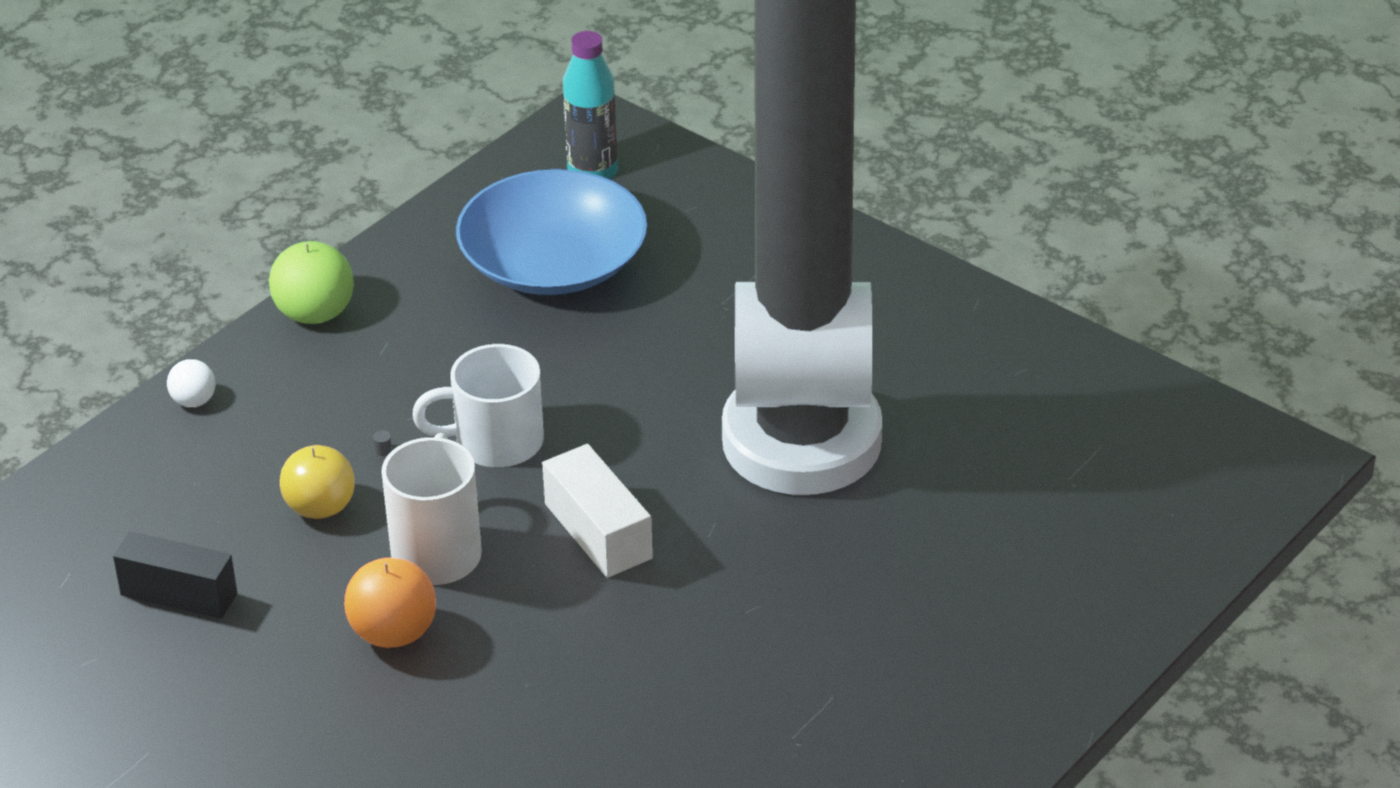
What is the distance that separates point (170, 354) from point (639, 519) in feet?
4.838

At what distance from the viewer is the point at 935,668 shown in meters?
2.529

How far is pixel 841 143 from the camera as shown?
254.1 cm

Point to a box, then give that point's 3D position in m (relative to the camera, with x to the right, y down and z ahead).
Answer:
(597, 510), at (-0.087, 0.099, 2.604)

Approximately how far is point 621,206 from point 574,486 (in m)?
0.421

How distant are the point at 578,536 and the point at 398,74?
1.866 m

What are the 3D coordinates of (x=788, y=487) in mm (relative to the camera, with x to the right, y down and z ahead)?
(77, 82, 2680)

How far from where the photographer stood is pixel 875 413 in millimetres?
2717

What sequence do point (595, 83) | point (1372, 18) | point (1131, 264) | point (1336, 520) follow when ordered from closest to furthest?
1. point (595, 83)
2. point (1336, 520)
3. point (1131, 264)
4. point (1372, 18)

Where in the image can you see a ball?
(191, 383)

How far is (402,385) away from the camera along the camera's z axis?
2.808 meters

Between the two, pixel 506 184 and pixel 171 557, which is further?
pixel 506 184

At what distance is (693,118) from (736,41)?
0.198 m

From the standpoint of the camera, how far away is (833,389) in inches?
103.44

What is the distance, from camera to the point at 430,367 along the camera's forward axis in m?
2.827

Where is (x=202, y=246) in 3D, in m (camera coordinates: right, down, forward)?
(-0.662, -0.196, 4.089)

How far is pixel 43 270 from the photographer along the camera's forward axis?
13.306 feet

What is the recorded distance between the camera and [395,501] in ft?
8.405

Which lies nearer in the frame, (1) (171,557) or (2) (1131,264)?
(1) (171,557)
